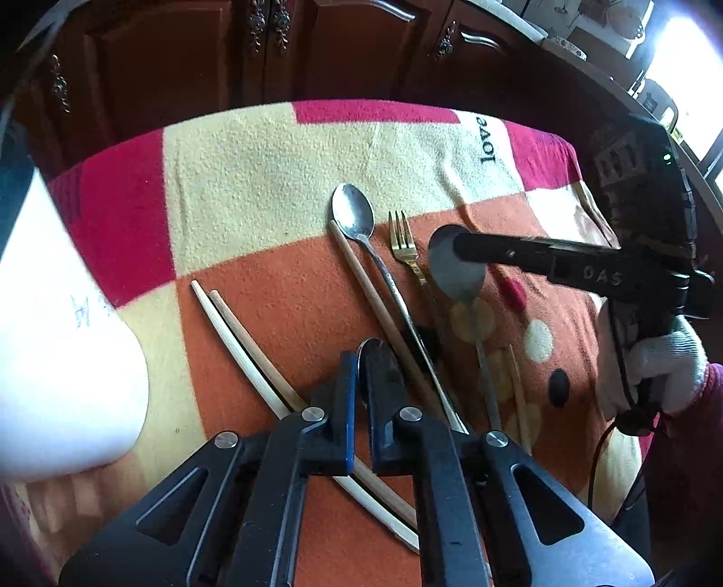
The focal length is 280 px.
The distance from the camera to the surface at x=420, y=459 comes out to six centimetres.
In this photo, of the surface at x=129, y=289 and the surface at x=307, y=184, the one closer to the camera is the surface at x=129, y=289.
As the crow flies, the surface at x=321, y=333 to the surface at x=420, y=459 is ten centimetres.
